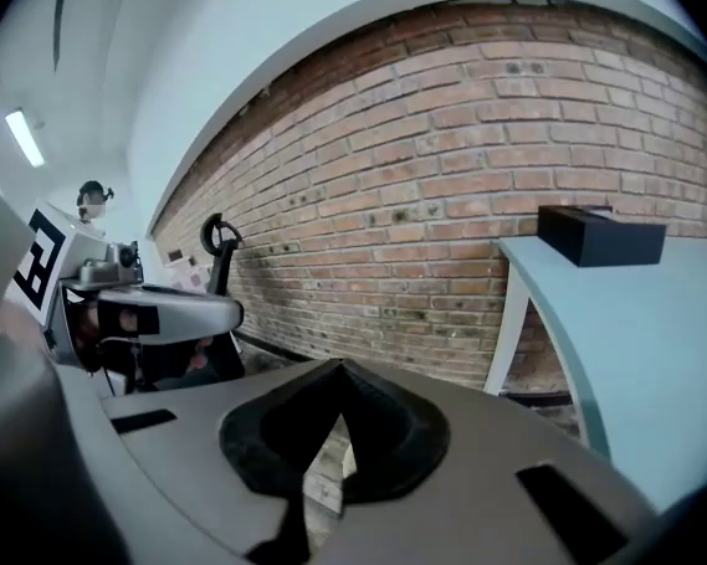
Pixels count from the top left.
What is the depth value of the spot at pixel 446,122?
36.0 cm
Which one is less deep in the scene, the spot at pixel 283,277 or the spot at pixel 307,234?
the spot at pixel 307,234
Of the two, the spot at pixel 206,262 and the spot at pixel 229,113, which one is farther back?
the spot at pixel 206,262
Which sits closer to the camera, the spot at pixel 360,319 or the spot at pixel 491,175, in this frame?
the spot at pixel 491,175
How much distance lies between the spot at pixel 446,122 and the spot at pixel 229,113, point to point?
83.0 cm
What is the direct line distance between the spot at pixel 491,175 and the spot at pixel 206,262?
181.6 cm
